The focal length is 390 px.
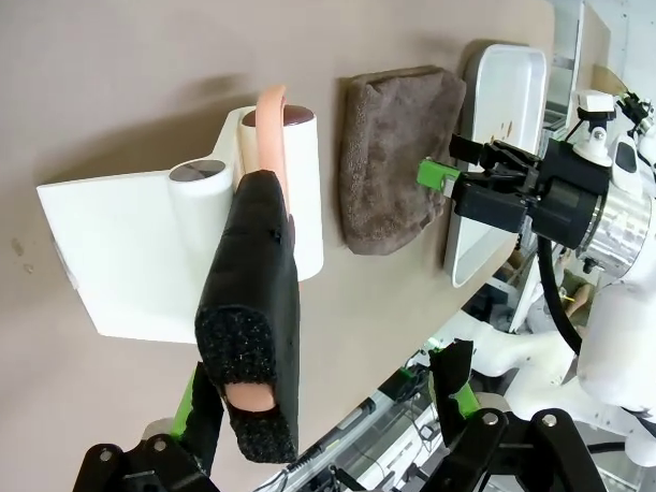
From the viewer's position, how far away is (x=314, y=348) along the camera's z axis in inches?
15.65

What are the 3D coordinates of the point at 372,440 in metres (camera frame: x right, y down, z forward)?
(0.121, 0.534, 0.966)

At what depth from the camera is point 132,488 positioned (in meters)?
0.087

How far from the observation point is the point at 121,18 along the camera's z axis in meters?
0.155

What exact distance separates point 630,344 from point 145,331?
391mm

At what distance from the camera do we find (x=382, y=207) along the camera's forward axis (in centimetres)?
34.4

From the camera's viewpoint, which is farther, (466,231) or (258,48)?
(466,231)

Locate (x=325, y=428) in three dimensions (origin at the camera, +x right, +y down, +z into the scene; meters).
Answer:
(-0.003, 0.255, 0.502)

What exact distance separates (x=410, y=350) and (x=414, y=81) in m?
0.439

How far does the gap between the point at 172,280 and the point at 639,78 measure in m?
3.753

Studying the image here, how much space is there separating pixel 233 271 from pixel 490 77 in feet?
1.633

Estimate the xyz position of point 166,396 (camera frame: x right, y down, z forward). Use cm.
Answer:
(-12.8, 11.8, 27.2)

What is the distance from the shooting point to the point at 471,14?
1.243ft

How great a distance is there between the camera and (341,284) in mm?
388

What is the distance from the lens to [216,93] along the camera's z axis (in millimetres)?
215

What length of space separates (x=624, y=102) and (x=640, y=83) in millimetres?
1605

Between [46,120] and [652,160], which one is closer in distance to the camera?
[46,120]

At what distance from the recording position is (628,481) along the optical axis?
2126mm

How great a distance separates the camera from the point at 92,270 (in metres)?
0.185

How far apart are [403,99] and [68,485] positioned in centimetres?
43.2

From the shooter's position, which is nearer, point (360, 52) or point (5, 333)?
point (5, 333)

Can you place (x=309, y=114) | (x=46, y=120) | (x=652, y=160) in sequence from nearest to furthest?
(x=46, y=120), (x=309, y=114), (x=652, y=160)

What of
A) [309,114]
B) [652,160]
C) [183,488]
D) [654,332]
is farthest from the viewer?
[652,160]
